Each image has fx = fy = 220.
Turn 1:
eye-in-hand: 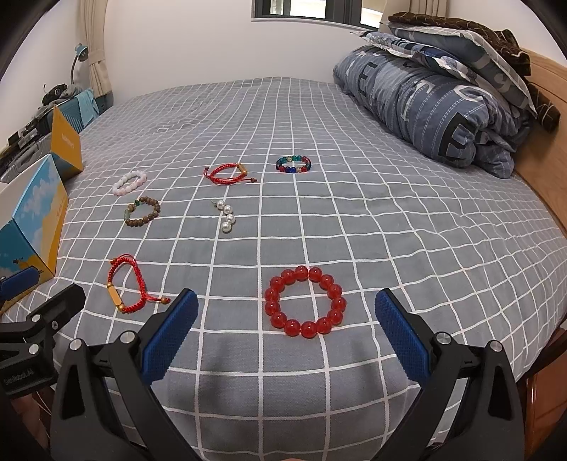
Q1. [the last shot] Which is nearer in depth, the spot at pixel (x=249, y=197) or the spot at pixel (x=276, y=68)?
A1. spot at pixel (x=249, y=197)

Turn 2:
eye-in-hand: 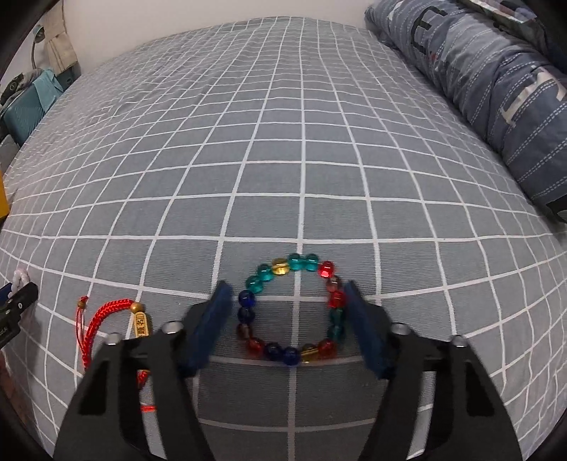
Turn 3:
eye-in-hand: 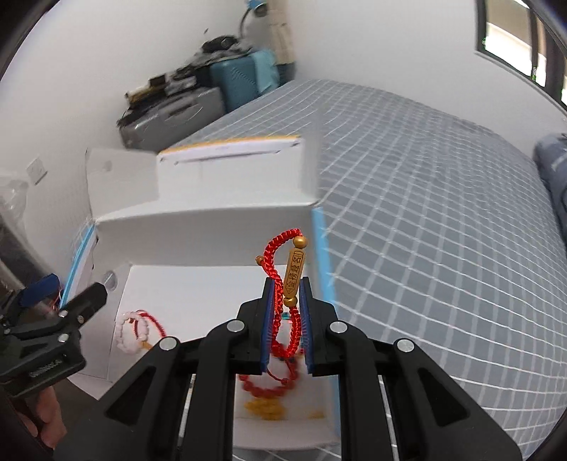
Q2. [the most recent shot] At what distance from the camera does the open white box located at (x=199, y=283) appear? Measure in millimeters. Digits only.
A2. 306

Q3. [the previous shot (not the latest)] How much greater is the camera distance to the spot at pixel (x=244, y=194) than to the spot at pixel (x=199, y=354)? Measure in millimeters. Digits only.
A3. 90

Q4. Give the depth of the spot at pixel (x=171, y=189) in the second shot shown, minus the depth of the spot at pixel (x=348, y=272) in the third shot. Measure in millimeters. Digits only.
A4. -158

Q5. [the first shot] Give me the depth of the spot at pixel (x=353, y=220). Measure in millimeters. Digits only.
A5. 271

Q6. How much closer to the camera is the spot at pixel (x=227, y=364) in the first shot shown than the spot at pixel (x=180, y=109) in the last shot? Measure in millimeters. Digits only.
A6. 558

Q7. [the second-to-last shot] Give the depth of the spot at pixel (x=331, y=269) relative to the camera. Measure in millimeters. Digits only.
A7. 121

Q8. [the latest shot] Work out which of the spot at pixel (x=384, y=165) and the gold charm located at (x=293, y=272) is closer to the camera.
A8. gold charm located at (x=293, y=272)

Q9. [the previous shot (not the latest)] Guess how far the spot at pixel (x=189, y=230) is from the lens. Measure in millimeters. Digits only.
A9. 136

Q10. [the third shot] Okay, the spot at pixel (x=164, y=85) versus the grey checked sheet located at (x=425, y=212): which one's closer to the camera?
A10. grey checked sheet located at (x=425, y=212)

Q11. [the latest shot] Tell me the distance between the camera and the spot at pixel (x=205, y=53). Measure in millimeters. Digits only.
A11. 735

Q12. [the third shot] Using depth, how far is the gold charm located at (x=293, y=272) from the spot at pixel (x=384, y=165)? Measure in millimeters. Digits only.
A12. 517

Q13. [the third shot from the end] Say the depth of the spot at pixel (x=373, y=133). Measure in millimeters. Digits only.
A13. 581

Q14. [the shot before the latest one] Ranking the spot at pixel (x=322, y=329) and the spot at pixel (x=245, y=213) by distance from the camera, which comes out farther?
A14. spot at pixel (x=245, y=213)

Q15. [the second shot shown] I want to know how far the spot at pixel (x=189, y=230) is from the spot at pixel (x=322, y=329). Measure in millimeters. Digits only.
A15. 103

